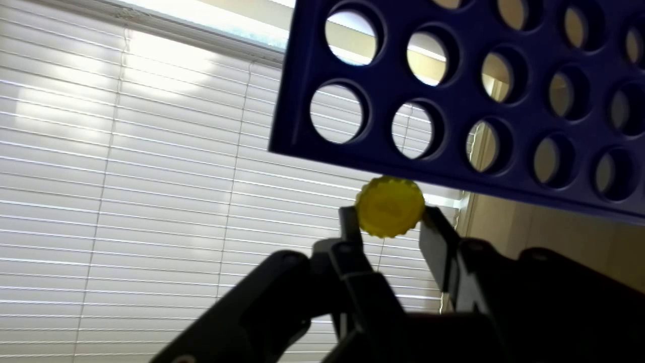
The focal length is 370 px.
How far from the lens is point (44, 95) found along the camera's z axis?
1.821 feet

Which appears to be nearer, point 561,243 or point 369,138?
point 369,138

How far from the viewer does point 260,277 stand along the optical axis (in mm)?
109

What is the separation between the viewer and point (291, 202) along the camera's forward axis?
0.702 meters

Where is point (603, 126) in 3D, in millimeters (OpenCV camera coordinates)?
(133, -27, 177)

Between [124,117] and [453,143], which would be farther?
[124,117]

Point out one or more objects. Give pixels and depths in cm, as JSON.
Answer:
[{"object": "blue upright grid board", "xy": [301, 138], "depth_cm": 14.7}, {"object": "yellow disc", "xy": [389, 205], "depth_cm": 16.0}]

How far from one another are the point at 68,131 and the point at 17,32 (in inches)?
5.98

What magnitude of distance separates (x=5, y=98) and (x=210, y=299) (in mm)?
442

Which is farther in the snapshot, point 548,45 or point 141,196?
point 141,196

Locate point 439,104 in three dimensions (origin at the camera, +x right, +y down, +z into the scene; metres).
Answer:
(0.049, -0.034, 0.158)

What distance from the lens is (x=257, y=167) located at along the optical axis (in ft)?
2.211

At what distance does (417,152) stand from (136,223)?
54.6cm

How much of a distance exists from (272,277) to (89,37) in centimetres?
62.8

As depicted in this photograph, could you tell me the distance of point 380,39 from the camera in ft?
0.511

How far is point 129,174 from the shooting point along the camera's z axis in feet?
1.981

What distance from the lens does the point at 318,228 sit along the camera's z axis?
725mm

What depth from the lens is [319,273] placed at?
0.120 meters
